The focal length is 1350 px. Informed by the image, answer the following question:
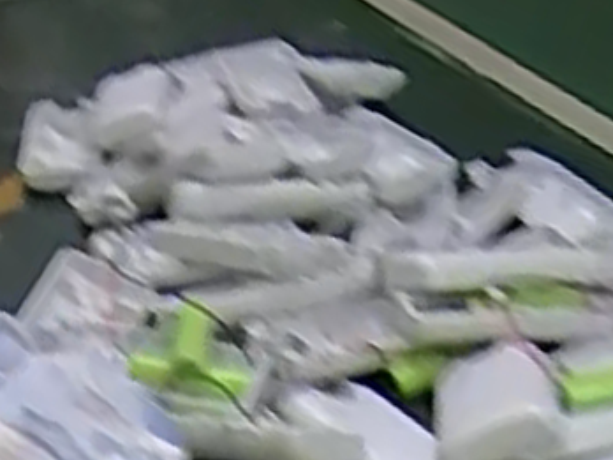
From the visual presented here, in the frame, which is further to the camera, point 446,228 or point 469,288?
point 446,228

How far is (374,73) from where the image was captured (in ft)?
2.476

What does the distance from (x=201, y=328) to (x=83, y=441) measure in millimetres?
192

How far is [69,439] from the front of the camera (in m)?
0.337

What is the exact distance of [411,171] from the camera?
664 mm

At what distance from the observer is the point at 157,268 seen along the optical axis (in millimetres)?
607

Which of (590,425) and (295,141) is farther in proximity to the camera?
(295,141)

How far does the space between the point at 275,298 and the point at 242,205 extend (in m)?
0.067

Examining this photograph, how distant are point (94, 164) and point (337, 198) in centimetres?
15.9

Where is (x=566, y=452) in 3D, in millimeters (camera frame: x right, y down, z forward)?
(87, 75, 462)

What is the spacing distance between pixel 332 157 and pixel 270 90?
10.2 cm

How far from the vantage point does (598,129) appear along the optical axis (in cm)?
73.0

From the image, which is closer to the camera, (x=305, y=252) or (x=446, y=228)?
(x=305, y=252)

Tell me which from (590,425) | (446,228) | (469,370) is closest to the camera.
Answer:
(590,425)

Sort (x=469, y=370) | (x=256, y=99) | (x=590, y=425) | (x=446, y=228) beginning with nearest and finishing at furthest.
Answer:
1. (x=590, y=425)
2. (x=469, y=370)
3. (x=446, y=228)
4. (x=256, y=99)

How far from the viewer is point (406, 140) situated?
682 mm

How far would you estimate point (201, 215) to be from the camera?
1.997ft

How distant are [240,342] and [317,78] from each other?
0.887 feet

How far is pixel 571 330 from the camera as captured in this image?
0.553m

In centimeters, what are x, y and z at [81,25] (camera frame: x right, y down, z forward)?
(-16.0, -14.6, 95.0)

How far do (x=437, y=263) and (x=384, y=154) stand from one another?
132mm

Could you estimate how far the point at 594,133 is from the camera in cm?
73.0

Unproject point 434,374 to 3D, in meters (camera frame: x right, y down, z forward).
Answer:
(0.050, 0.057, 0.536)
